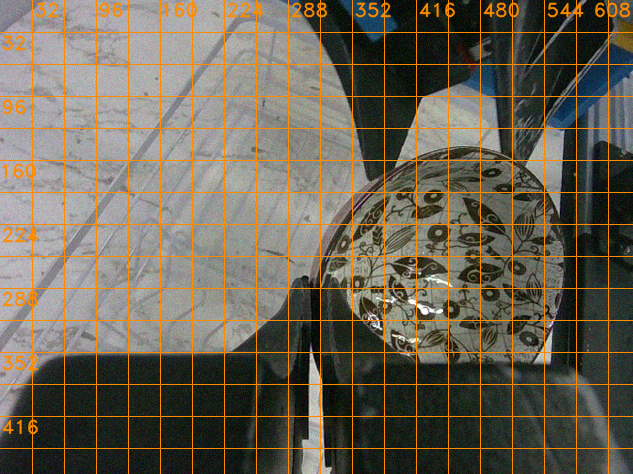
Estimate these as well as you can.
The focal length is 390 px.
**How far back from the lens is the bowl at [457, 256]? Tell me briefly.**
Close to 19.3 cm.

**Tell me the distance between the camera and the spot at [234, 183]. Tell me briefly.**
Maybe 41.7 cm.

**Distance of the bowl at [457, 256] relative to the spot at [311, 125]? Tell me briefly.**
Just about 32.5 cm.

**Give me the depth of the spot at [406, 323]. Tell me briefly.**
Looks like 19.9 cm.

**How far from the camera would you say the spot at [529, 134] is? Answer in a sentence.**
It's about 16.4 cm away.

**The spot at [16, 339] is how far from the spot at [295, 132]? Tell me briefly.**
About 33.7 cm apart.

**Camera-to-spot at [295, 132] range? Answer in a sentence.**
I'd estimate 46.2 cm.

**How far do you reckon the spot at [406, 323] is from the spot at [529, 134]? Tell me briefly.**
10.5 cm

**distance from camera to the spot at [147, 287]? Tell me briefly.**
Depth: 35.3 cm.

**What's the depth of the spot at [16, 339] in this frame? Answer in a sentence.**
Its depth is about 31.4 cm.

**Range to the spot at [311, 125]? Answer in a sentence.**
The depth is 47.2 cm.

